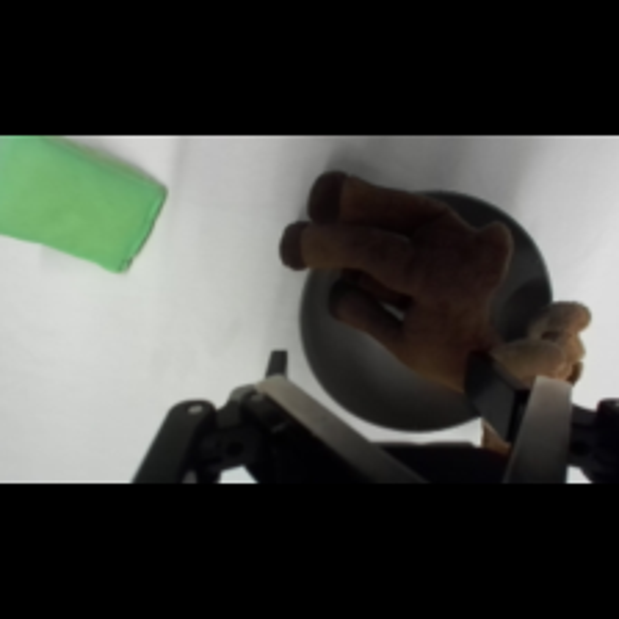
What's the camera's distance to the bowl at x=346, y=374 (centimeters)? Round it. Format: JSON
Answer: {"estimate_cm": 25}
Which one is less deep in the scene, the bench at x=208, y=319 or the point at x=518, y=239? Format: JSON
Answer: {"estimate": "point at x=518, y=239"}
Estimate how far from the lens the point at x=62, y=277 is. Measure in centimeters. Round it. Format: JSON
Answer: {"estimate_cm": 29}
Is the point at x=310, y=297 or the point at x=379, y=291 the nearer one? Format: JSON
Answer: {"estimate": "point at x=379, y=291"}
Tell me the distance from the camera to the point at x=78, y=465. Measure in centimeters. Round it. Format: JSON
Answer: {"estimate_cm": 34}
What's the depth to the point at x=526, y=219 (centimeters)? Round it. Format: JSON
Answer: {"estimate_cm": 27}
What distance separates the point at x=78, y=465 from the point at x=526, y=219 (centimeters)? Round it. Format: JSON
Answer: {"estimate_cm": 47}
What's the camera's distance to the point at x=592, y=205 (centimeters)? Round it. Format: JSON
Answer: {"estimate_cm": 27}
